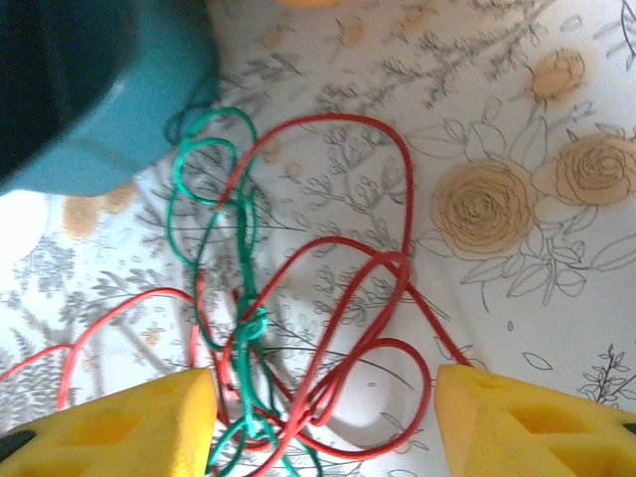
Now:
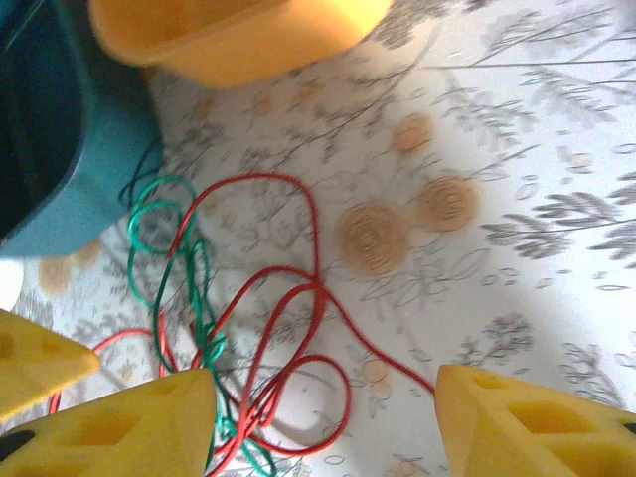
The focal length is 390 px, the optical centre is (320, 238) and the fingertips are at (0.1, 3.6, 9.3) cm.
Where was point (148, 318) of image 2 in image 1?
[182, 278]
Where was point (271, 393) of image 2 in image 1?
[329, 384]
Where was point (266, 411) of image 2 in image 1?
[322, 406]
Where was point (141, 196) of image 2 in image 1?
[189, 132]
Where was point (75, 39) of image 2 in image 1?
out of view
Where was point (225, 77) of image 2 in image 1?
out of view
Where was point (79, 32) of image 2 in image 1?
out of view
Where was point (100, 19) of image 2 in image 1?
out of view
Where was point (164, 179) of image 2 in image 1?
[218, 115]
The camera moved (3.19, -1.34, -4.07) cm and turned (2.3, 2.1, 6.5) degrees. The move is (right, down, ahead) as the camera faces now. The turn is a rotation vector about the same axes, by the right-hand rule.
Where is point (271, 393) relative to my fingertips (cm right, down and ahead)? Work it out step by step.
Match in image 1: (329, 384)
Lens distortion: small
Corrected for the turn = (329, 384) rotated by (-2.3, -2.1, -6.5) degrees = (332, 401)
Parallax in x = 332 - 271 = 61 px
Pixels from centre = 332 - 320 = 12 px
Depth = (focal length * move right - pixels from centre * move ahead) / parallax = (390 * 3.19 - 12 * (-4.07)) / 61 = (1244.1 - (-48.84)) / 61 = 1292.94 / 61 = 21.2 cm
Right of the camera = (x - centre x) * depth / focal length = (271 - 320) * 21.2 / 390 = -2.7 cm
Down from the camera = (y - centre y) * depth / focal length = (393 - 238) * 21.2 / 390 = 8.4 cm
From the fingertips = (right, down, depth) - fingertips = (-2.7, 8.4, 21.2) - (0.1, 3.6, 9.3) = (-2.8, 4.8, 11.9) cm
Between the fingers? no
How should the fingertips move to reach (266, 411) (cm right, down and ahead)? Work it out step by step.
Match in image 1: (322, 406)
Lens distortion: small
Corrected for the turn = (322, 406) rotated by (-2.3, -2.1, -6.5) degrees = (328, 424)
Parallax in x = 328 - 266 = 62 px
Pixels from centre = 328 - 320 = 8 px
Depth = (focal length * move right - pixels from centre * move ahead) / parallax = (390 * 3.19 - 8 * (-4.07)) / 62 = (1244.1 - (-32.56)) / 62 = 1276.66 / 62 = 20.6 cm
Right of the camera = (x - centre x) * depth / focal length = (266 - 320) * 20.6 / 390 = -2.9 cm
Down from the camera = (y - centre y) * depth / focal length = (411 - 238) * 20.6 / 390 = 9.1 cm
From the fingertips = (right, down, depth) - fingertips = (-2.9, 9.1, 20.6) - (0.1, 3.6, 9.3) = (-3.0, 5.5, 11.3) cm
Between the fingers? no
